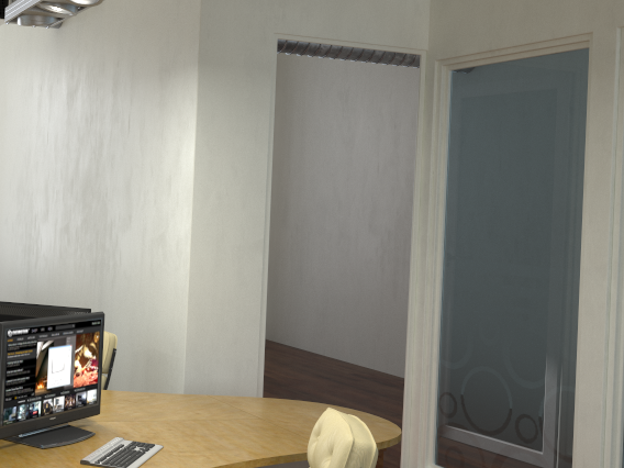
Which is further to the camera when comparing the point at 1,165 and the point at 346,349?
the point at 346,349

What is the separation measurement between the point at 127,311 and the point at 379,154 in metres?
6.01

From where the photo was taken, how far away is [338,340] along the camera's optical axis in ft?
43.2

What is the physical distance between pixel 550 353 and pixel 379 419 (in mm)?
1361

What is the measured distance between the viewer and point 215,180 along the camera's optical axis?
6423 mm

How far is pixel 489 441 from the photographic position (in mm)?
6838

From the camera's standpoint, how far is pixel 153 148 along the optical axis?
6.88 metres

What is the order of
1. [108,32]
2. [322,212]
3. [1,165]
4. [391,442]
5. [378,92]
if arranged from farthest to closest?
1. [322,212]
2. [378,92]
3. [1,165]
4. [108,32]
5. [391,442]

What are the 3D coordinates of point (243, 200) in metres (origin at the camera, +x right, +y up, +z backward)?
(-0.44, 0.22, -6.54)

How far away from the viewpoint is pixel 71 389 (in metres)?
4.49

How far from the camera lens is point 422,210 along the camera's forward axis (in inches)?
287

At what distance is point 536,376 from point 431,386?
0.91m

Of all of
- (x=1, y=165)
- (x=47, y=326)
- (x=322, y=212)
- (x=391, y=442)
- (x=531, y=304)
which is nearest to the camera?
(x=47, y=326)

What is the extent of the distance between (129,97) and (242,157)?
129 cm

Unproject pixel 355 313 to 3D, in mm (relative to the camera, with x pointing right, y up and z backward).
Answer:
(502, -993, -12882)

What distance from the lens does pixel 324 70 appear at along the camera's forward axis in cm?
1359

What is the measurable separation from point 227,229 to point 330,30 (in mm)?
1552

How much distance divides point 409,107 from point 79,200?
16.9 feet

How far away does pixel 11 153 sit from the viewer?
393 inches

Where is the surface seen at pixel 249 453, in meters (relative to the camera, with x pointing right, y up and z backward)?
(-0.28, -0.98, -4.50)

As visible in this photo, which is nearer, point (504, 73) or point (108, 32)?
point (504, 73)

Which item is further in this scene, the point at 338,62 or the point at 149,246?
the point at 338,62

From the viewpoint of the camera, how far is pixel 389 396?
35.3 ft
